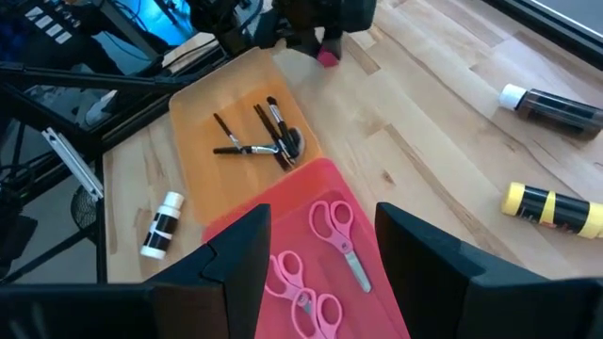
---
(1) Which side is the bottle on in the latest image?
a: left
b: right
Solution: b
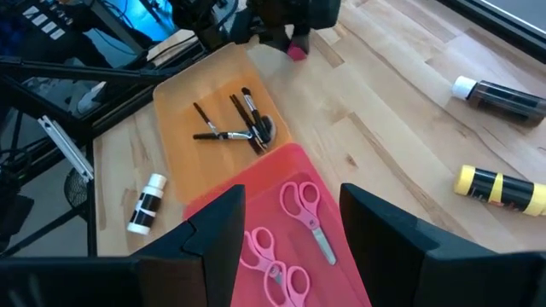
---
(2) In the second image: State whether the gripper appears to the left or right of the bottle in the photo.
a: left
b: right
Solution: a
